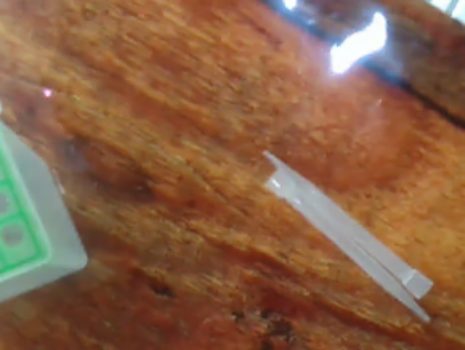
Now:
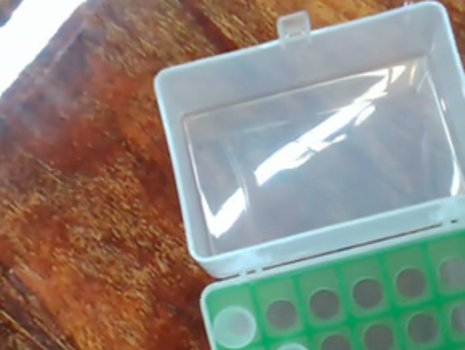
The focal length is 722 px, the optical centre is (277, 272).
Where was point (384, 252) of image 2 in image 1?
out of view
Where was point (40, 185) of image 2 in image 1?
out of view
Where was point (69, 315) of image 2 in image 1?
out of view
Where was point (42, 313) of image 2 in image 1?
out of view
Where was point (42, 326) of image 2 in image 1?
out of view
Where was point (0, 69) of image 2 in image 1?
out of view
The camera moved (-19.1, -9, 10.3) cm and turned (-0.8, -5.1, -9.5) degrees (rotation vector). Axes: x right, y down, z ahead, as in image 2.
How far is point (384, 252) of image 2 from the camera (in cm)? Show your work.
Match in image 1: out of view, so can't triangulate
Depth ≈ 27.4 cm
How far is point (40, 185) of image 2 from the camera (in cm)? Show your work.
Match in image 1: out of view, so can't triangulate
Depth ≈ 41.3 cm
